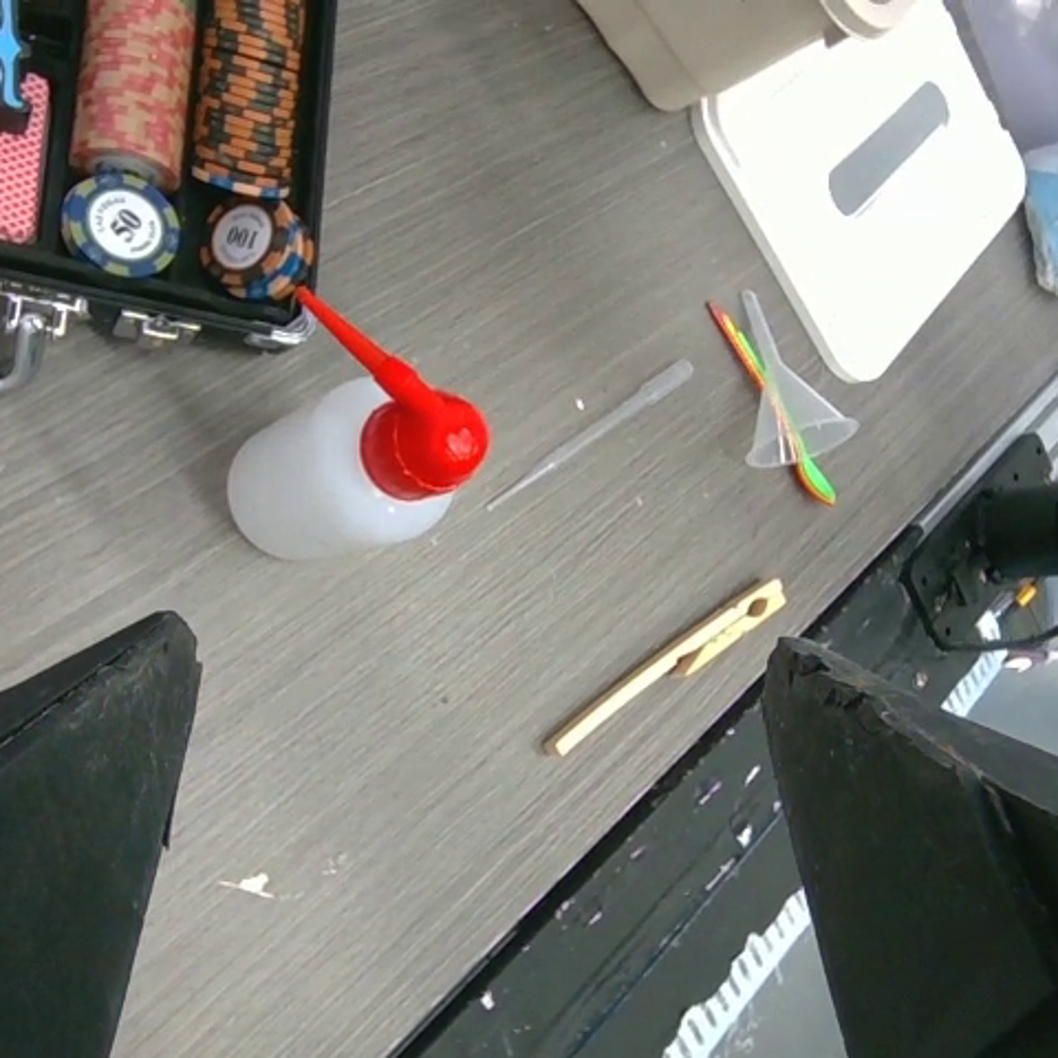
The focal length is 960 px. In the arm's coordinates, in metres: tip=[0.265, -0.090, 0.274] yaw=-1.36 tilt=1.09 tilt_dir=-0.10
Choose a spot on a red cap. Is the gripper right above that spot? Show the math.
Red cap: pixel (424, 430)
Spot straight below the gripper: (148, 658)
Offset right in the picture ≈ 0.049 m
Offset up in the picture ≈ 0.067 m
Picture right, in the arm's axes = (cos(yaw), sin(yaw)) = (cos(-1.36), sin(-1.36)) = (0.209, -0.978)
Picture up, in the arm's axes = (-sin(yaw), cos(yaw)) = (0.978, 0.209)
Move = offset right × picture right + offset up × picture up = 0.049 × (0.209, -0.978) + 0.067 × (0.978, 0.209) = (0.076, -0.034) m
New position = tip + move = (0.265, -0.090) + (0.076, -0.034) = (0.341, -0.124) m
Distance to move = √(0.076² + (-0.034)²) = 0.083 m
Lined up (within 0.02 m)? 0.083 ≥ 0.02, so no
